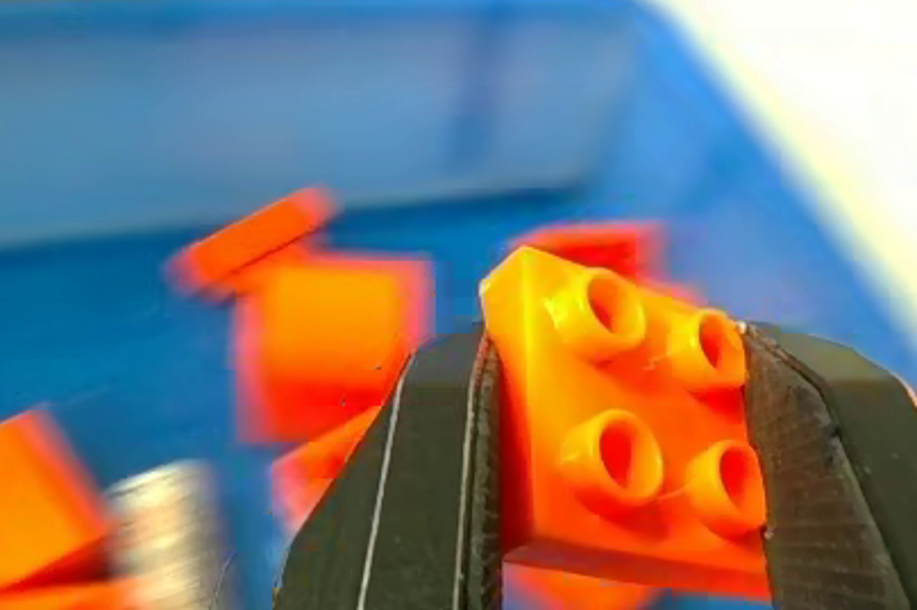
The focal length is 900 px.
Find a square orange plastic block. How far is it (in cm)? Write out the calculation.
Pixel: (629, 466)
Edges: (611, 272), (638, 582)
Size in pixels = √((638 − 611)² + (582 − 272)²) = 311 px
Physical size ≈ 3.1 cm
Distance = focal length × physical size / size in pixels = 900 × 3.1 / 311 = 9.0 cm
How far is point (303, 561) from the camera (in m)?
0.063
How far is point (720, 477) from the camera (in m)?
0.090
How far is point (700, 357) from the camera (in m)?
0.094
